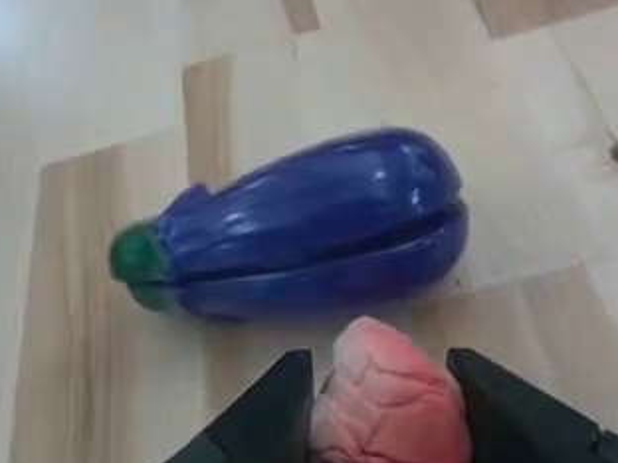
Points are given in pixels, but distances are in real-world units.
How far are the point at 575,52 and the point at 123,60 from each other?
0.133 m

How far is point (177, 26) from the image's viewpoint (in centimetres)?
21.1

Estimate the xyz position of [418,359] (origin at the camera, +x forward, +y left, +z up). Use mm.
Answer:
(94, -16, -19)

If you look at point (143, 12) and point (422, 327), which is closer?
point (422, 327)

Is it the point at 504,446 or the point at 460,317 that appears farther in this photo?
the point at 460,317

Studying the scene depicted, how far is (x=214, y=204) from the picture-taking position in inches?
4.87

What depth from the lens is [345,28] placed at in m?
0.192

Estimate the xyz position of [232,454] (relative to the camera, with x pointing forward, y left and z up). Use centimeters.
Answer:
(6.8, 0.8, -2.4)

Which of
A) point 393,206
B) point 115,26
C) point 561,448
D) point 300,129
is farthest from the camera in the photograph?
point 115,26

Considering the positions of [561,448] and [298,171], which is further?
[298,171]

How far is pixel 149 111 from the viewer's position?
18.8 cm

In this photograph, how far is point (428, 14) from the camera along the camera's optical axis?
0.187 metres

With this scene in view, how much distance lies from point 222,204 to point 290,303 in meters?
0.023

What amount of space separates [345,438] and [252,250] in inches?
1.71

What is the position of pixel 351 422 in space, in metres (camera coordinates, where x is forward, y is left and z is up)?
(0.088, -0.006, -0.027)

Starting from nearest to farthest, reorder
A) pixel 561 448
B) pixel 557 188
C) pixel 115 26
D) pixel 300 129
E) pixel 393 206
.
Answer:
pixel 561 448 < pixel 393 206 < pixel 557 188 < pixel 300 129 < pixel 115 26

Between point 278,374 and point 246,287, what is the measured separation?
32mm

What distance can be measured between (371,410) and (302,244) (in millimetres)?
38

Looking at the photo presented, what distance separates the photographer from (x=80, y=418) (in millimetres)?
134

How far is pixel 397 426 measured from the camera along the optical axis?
8.7 cm

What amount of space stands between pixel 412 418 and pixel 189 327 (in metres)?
0.067

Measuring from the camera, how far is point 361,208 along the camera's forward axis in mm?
116

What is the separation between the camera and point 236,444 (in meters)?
0.070
